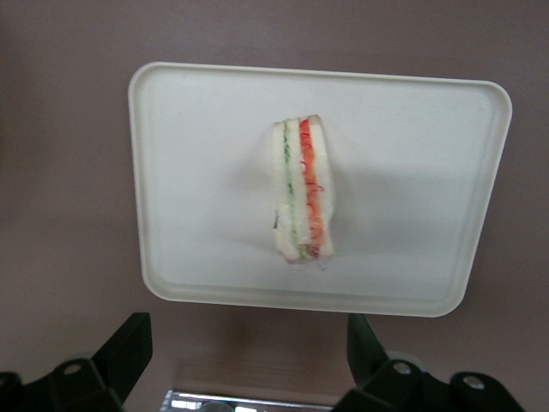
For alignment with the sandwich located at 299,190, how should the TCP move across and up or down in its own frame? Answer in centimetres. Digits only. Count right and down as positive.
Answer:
[3.3, -4.7]
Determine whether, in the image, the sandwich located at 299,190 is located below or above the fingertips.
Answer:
Above
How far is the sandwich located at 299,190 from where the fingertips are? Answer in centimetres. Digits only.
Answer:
15.2
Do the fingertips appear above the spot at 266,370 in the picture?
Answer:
Yes
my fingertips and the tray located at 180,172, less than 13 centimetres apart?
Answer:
No
